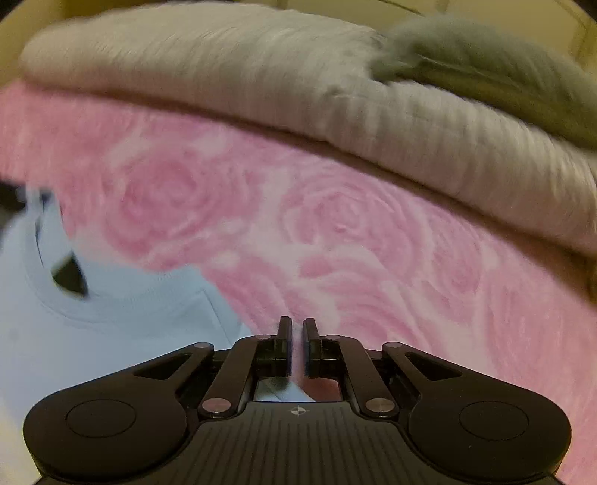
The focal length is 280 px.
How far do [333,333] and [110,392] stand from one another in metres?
0.09

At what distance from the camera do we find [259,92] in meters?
0.21

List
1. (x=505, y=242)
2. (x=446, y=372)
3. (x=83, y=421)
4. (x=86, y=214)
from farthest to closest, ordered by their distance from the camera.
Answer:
(x=505, y=242)
(x=86, y=214)
(x=446, y=372)
(x=83, y=421)

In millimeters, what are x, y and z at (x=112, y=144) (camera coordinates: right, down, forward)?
(-162, -101, 186)

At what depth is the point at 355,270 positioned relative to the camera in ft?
0.48

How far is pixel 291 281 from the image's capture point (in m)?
0.14

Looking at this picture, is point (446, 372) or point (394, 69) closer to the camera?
point (446, 372)

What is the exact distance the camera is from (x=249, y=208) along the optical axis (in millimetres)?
162

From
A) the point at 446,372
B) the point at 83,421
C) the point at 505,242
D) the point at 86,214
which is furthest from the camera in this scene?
the point at 505,242

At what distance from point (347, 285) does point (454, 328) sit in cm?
6.6

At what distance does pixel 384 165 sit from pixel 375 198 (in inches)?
1.97

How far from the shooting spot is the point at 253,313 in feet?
0.41

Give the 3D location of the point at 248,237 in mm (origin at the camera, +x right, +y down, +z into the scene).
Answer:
(-27, -14, 149)

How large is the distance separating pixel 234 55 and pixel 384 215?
0.645 ft

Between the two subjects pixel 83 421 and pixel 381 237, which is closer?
pixel 83 421

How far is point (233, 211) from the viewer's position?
15.8 cm

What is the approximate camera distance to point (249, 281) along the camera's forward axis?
0.13 m

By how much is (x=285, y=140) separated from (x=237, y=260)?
0.12 metres

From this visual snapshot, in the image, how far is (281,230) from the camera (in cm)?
15.5

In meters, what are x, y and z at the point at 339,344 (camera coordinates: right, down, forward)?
(0.014, 0.028, 0.092)

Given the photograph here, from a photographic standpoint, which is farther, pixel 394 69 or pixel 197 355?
pixel 394 69

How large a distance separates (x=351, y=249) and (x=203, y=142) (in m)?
0.14

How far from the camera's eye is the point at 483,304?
0.478 feet
